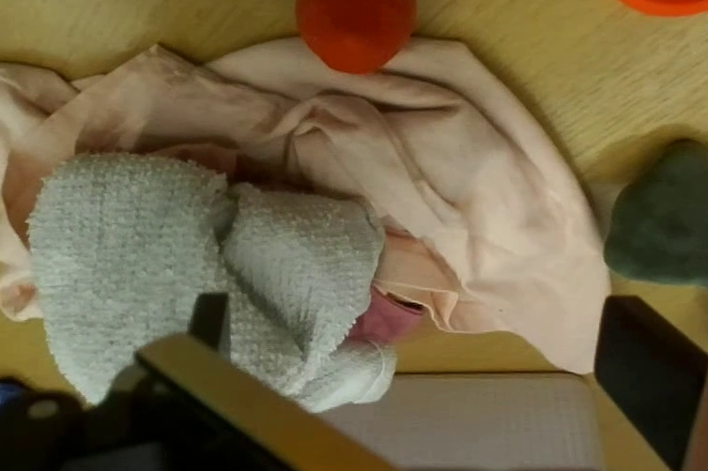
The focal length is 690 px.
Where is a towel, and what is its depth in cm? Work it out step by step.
Position in the image: (152, 235)
Edge pixels: (34, 276), (370, 287)
Size in the image = √((370 − 34)² + (287 − 276)²) = 336 px
Physical size ≈ 14.2 cm
Depth = focal length × physical size ÷ size in the image = 690 × 14.2 ÷ 336 = 29.2 cm
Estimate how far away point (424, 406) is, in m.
0.449
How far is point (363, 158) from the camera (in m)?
0.289
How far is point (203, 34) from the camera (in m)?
0.309
